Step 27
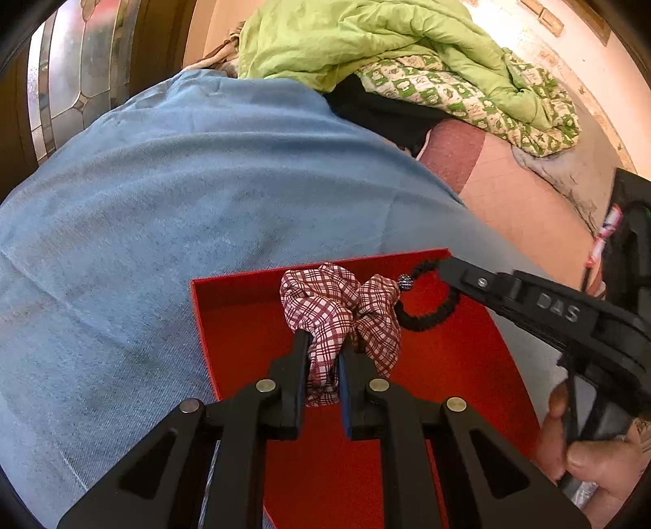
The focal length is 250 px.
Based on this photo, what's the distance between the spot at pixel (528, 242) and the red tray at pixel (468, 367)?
49.7 centimeters.
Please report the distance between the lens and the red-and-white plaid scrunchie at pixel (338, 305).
10.8 centimeters.
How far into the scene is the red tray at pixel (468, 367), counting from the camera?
19.8 centimeters.
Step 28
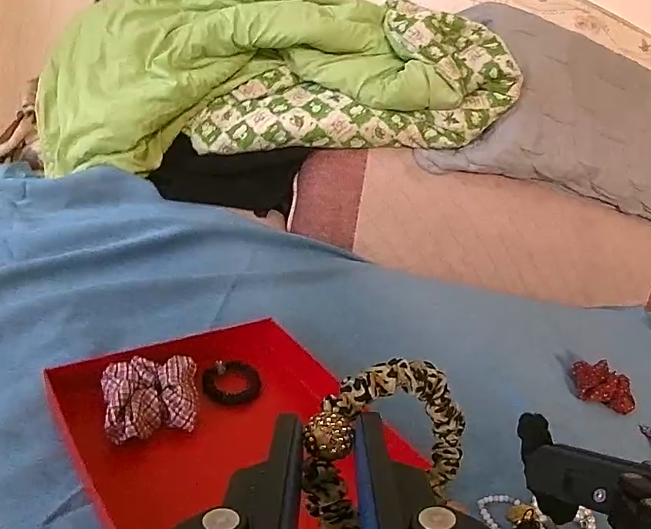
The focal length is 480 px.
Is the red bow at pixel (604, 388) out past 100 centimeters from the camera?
Nope.
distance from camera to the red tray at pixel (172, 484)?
30.5 centimeters.
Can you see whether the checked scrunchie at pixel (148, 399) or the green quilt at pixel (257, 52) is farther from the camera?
The green quilt.
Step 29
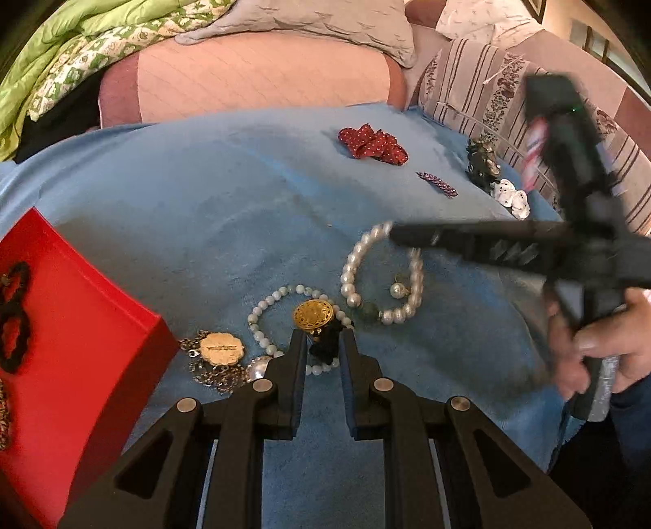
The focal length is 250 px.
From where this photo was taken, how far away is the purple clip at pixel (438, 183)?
31.2 centimeters.
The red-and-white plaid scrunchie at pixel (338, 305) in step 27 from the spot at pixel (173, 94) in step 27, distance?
48.2 centimeters.
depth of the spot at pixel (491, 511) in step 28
34.8 centimeters.
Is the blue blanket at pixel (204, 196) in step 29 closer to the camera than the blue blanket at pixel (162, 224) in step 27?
Nope.
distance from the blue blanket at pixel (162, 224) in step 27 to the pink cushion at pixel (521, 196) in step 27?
65.3 centimeters.
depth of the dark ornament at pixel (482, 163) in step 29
37.6 centimeters.
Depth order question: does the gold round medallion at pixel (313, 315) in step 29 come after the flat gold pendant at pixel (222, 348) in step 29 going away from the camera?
Yep.
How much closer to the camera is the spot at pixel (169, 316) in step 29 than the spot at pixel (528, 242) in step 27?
33.9 centimeters.
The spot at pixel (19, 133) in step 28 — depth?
69.1 centimeters.
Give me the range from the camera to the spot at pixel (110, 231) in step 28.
57.3 centimeters.
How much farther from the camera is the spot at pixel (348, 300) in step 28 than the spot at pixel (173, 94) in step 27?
32.1 centimeters.
